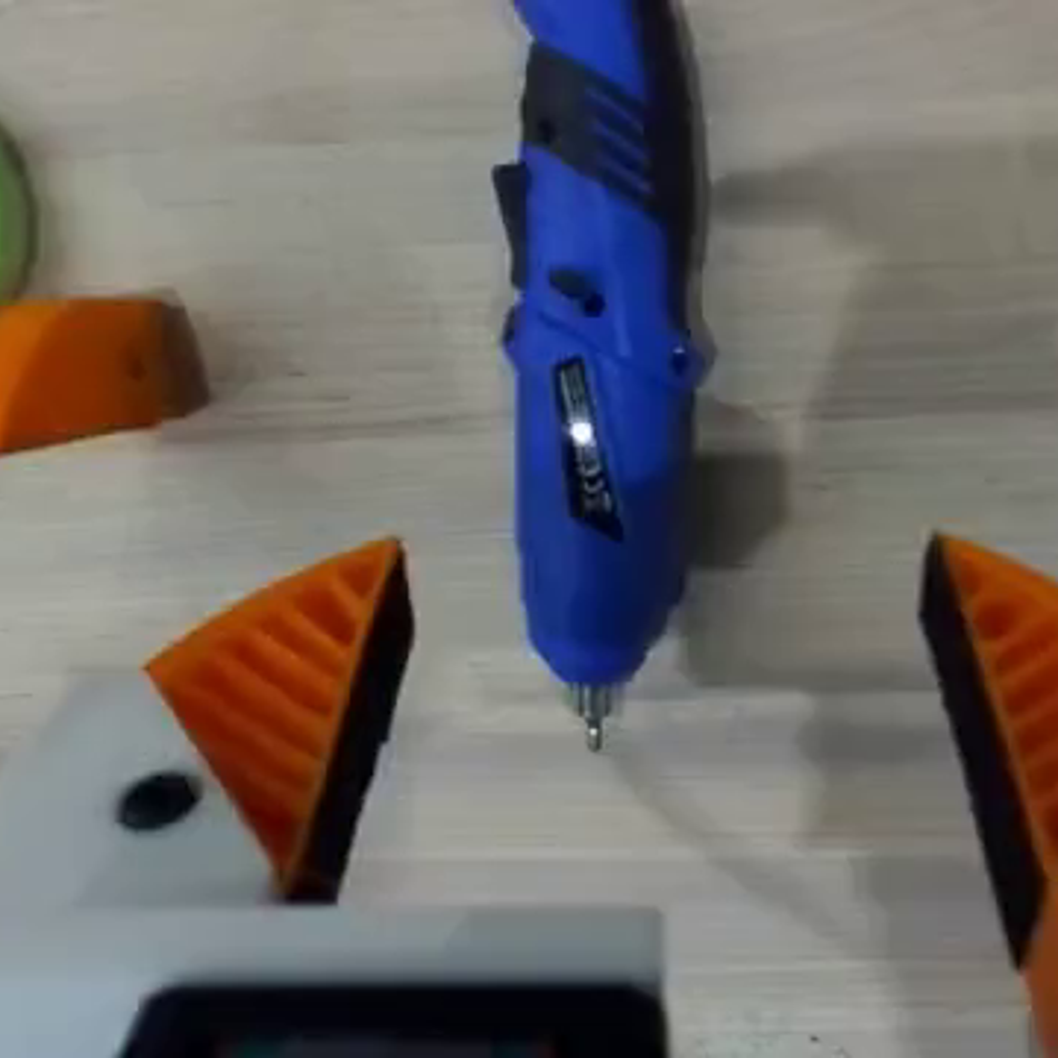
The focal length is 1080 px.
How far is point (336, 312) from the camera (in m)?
0.337
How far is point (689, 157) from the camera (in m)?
0.298
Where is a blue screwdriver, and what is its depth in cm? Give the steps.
Position in the image: (595, 189)
Endpoints: (518, 377), (703, 371)
Size in pixels = sqrt((703 - 518)^2 + (377 - 371)^2) = 185 px
Real size ≈ 5.2 cm
Distance from the camera = focal length * real size / size in pixels = 1080 * 5.2 / 185 = 30.4 cm
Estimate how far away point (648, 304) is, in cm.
29.3
